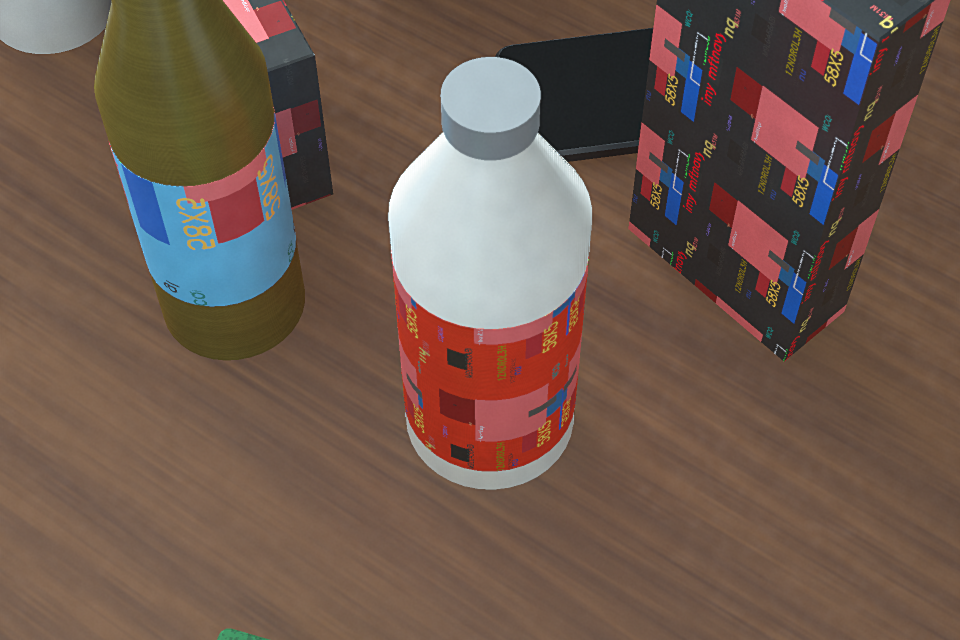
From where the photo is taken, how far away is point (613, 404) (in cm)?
63.5

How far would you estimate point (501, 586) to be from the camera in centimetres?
59.2

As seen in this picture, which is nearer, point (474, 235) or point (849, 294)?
point (474, 235)

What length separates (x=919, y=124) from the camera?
2.346 ft

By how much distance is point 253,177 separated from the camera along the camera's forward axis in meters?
0.564

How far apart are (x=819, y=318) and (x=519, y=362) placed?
161 mm

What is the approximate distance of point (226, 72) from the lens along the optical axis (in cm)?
52.6

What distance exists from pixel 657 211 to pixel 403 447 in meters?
0.144

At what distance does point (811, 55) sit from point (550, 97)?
0.212 meters

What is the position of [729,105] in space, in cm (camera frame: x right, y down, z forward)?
(9.0, -7.8, 57.0)

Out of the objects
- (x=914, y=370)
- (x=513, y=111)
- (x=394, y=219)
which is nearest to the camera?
(x=513, y=111)

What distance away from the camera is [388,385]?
2.100 ft

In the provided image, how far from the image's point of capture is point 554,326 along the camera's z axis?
53.1cm

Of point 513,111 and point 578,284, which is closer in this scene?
point 513,111

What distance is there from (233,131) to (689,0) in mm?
165

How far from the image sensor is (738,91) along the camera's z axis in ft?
1.840

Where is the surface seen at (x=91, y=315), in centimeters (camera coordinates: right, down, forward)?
(-16.3, -0.2, 66.0)

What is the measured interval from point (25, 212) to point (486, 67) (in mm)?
293

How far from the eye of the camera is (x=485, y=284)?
0.500m

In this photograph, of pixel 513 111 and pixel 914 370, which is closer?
pixel 513 111

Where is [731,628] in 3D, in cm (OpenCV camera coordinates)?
(9.3, 11.4, 58.2)

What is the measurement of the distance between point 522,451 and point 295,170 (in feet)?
0.544

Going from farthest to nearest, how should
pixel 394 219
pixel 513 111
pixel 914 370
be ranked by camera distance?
1. pixel 914 370
2. pixel 394 219
3. pixel 513 111
